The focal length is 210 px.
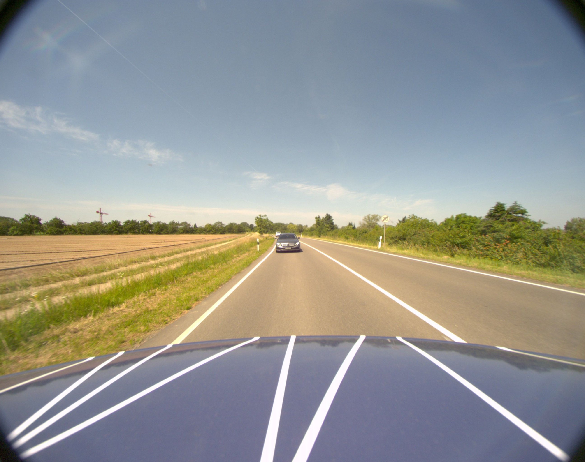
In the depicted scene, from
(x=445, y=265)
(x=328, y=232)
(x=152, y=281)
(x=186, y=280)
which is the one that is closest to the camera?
(x=152, y=281)

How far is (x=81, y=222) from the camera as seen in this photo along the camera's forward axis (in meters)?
76.0

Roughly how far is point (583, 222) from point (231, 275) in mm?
13122

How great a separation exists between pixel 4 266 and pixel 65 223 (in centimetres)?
9135

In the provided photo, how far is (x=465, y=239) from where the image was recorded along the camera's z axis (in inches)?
511

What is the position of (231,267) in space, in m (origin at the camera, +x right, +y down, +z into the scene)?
(-3.11, 1.71, 10.34)

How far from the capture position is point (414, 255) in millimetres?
13175

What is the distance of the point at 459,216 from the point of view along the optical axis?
54325mm

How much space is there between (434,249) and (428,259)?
2999 mm

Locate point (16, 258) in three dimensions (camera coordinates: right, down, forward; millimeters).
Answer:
(-19459, 1741, 14429)

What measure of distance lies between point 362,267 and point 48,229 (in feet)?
354

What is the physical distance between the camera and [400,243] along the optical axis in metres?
18.1

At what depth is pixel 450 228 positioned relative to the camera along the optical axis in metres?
13.6

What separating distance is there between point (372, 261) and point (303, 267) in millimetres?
3788

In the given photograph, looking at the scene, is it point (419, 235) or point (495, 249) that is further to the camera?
point (419, 235)

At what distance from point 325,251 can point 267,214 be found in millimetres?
34633

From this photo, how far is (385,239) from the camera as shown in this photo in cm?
2013

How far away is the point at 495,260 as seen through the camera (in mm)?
9995

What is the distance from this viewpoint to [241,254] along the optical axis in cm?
1555

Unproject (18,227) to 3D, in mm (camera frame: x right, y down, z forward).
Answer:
(-88074, -1831, 65782)

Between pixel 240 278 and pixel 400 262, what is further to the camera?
pixel 400 262

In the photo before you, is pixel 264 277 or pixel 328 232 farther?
pixel 328 232

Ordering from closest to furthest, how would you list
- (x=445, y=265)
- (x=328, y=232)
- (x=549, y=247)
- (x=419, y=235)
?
(x=445, y=265) < (x=549, y=247) < (x=419, y=235) < (x=328, y=232)
